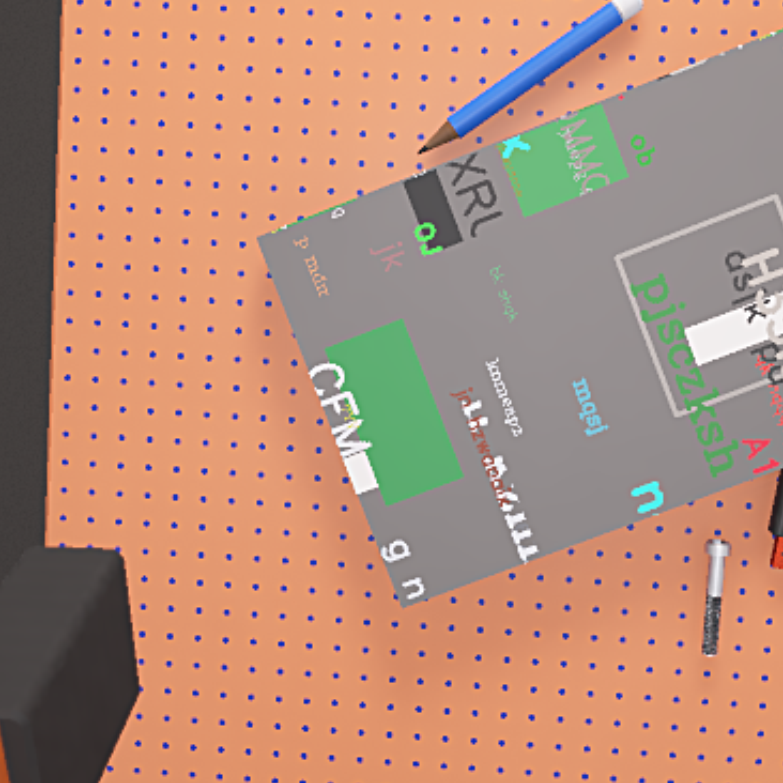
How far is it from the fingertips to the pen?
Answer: 28.6 cm
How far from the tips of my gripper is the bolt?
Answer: 28.3 cm
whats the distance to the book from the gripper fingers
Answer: 25.5 cm
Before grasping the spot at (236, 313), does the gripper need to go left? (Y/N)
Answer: Y
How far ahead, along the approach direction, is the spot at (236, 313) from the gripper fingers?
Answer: 26.6 cm
